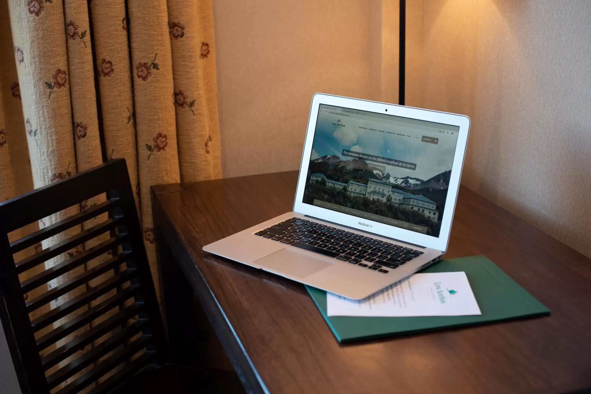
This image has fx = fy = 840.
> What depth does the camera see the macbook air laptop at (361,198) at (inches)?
About 59.7 in from the camera.
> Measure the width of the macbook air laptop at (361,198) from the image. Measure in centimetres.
Somewhere near 31.1 cm.
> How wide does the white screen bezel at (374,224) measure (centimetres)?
I'd estimate 28.0 cm.
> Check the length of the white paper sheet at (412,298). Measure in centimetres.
22.5 cm, roughly.
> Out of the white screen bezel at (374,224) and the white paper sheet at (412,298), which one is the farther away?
The white screen bezel lies farther out.
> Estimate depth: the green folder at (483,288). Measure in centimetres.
That's 133.0 cm.
